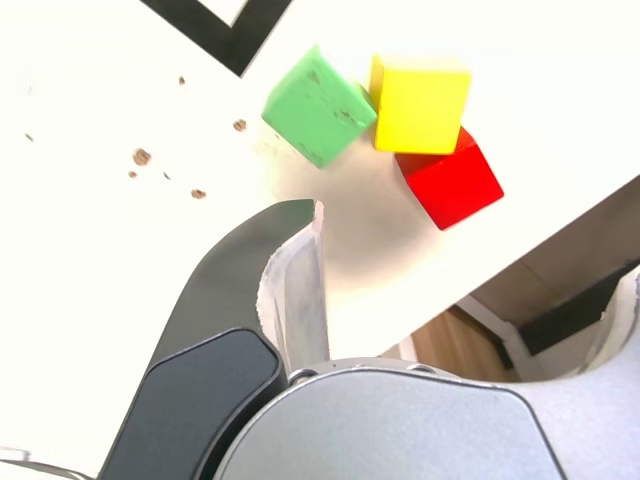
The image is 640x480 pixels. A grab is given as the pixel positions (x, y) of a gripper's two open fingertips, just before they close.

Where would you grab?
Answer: [[371, 153], [456, 29]]

